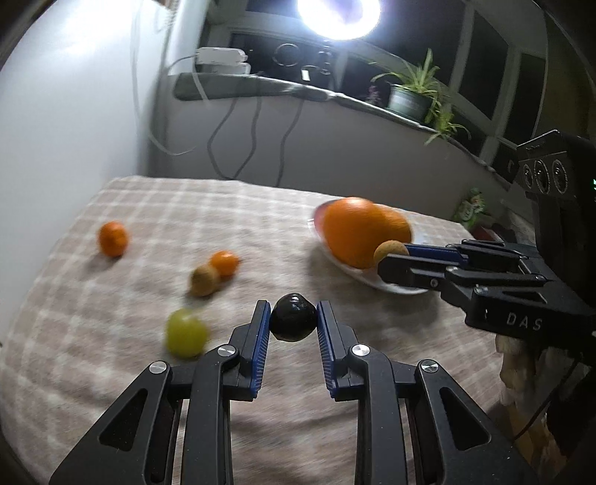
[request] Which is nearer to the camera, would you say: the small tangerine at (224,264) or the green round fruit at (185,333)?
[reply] green round fruit
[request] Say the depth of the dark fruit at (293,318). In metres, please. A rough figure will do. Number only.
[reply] 0.11
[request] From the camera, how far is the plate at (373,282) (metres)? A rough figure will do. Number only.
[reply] 0.21
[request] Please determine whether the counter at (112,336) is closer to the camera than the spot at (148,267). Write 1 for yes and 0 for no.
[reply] 1
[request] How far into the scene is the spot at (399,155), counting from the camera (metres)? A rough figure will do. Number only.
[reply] 0.65
